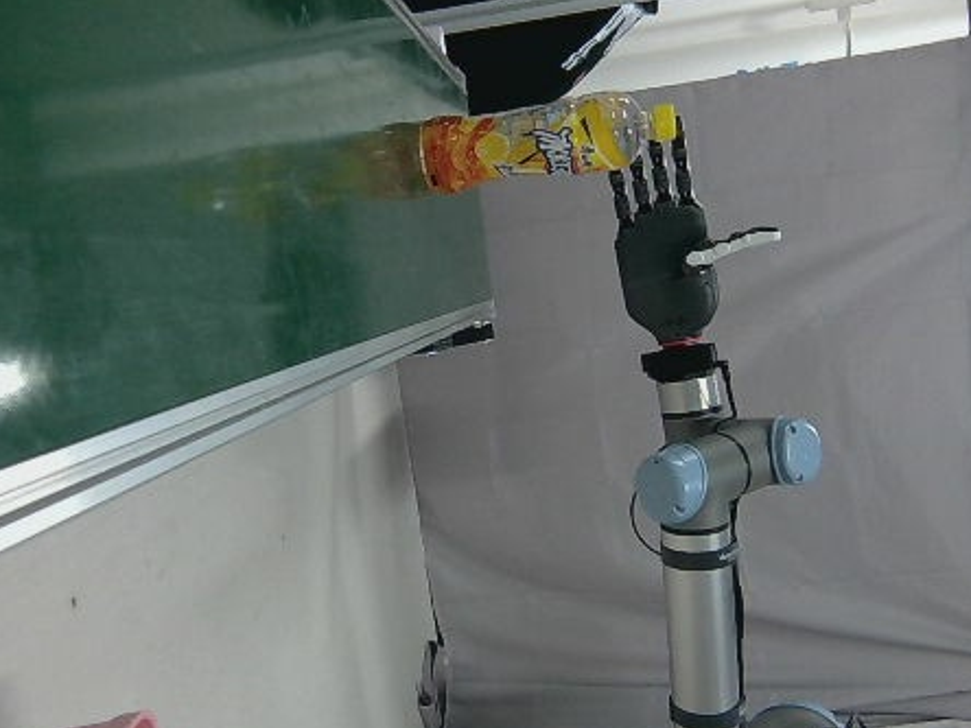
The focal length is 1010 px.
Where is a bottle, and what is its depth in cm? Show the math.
Position in the image: (578, 134)
Edge pixels: (542, 105), (552, 174)
Apparent size = sqrt((552 - 542)^2 + (174 - 105)^2) = 70 px
Actual size: about 6.0 cm
Depth = focal length * actual size / apparent size = 1010 * 6.0 / 70 = 86.6 cm
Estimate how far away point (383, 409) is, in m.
1.45
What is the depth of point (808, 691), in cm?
154.7
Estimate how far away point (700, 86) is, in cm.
144.6
